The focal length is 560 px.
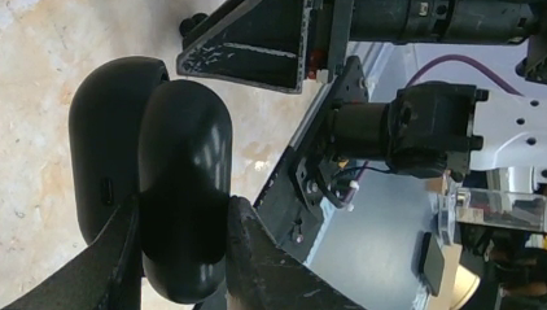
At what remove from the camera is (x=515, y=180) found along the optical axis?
1.17 m

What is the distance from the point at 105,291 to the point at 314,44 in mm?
273

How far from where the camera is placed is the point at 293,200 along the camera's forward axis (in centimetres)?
57.2

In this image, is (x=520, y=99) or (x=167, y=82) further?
(x=520, y=99)

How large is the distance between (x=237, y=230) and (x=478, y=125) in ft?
1.49

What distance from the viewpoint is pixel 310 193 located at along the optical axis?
0.59m

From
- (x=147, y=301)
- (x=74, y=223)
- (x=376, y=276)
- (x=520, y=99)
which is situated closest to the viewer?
(x=74, y=223)

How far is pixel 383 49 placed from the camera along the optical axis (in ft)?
2.54

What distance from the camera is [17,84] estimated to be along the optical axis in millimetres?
279

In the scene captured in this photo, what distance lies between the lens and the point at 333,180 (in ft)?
2.09

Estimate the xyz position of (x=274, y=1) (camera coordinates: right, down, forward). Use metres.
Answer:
(-0.001, -0.089, 0.328)

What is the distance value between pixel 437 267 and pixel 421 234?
11.8cm

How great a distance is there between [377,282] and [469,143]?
342 millimetres

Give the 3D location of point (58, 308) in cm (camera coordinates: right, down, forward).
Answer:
(-3.0, 2.1, 7.5)

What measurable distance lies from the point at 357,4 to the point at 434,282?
2.763 ft

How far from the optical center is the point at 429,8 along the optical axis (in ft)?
1.09

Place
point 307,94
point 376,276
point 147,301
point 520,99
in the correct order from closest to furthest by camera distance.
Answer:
1. point 147,301
2. point 520,99
3. point 307,94
4. point 376,276

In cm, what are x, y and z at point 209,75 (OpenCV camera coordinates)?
(-4.2, -5.1, 35.8)

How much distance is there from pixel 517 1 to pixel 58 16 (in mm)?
253

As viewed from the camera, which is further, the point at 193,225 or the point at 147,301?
the point at 147,301

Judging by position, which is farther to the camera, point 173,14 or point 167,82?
point 173,14

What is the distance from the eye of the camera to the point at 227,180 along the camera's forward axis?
139mm

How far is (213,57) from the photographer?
1.148 ft
